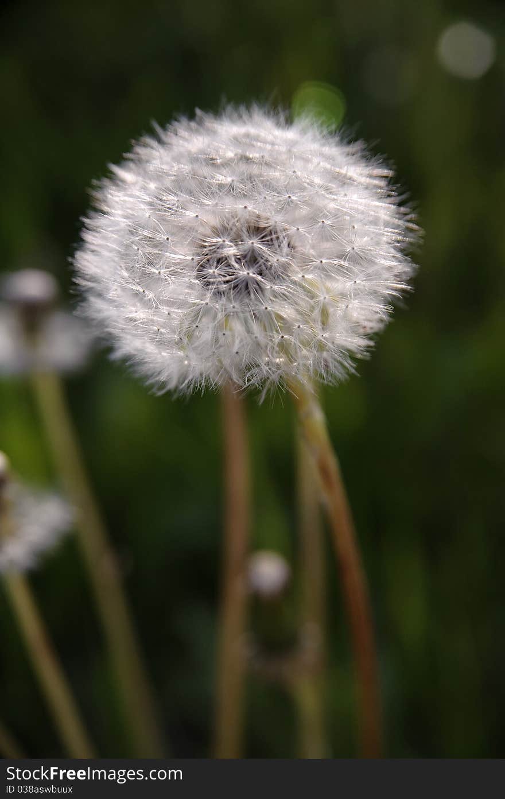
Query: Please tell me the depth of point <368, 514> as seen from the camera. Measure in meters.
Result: About 0.209 meters.
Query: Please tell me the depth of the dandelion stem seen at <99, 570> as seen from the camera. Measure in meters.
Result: About 0.190 meters.
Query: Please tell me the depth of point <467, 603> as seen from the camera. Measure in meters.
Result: About 0.196 meters.
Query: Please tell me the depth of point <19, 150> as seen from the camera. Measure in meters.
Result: About 0.259 meters.
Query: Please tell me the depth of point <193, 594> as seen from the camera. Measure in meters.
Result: About 0.212 meters.
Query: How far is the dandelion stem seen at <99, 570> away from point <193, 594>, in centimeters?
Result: About 2.8 centimeters.
